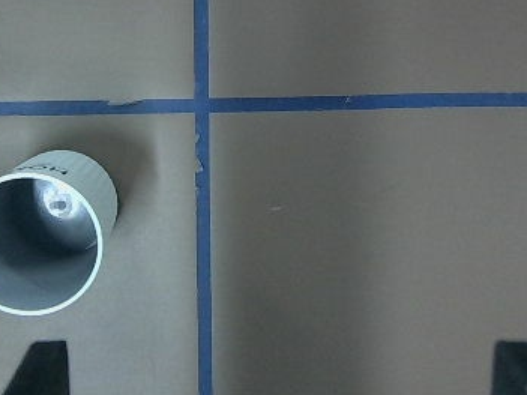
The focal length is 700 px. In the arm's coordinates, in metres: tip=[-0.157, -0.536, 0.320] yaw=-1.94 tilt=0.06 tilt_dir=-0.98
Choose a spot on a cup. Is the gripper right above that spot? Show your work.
Cup: at (26, 238)
Going straight down, the gripper lands at: (227, 162)
Error right in the image ≈ -0.140 m
Error up in the image ≈ -0.048 m
Image right, in the arm's axes = (cos(yaw), sin(yaw)) = (cos(-1.94), sin(-1.94)) = (-0.361, -0.933)
Image up, in the arm's axes = (-sin(yaw), cos(yaw)) = (0.933, -0.361)
Move = error right · image right + error up · image up = -0.140 · (-0.361, -0.933) + (-0.048) · (0.933, -0.361) = (0.006, 0.148) m
Target = tip + move = (-0.157, -0.536) + (0.006, 0.148) = (-0.151, -0.388) m
Distance to move = √(0.006² + 0.148²) = 0.148 m
Lined up (within 0.02 m)? 0.148 ≥ 0.02, so no
